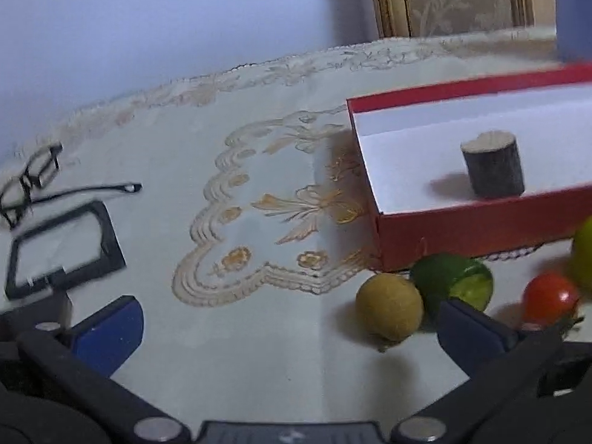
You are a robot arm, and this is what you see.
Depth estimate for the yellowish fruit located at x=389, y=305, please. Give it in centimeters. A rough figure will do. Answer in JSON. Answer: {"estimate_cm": 17}
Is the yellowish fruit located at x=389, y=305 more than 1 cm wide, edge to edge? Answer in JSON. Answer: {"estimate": true}
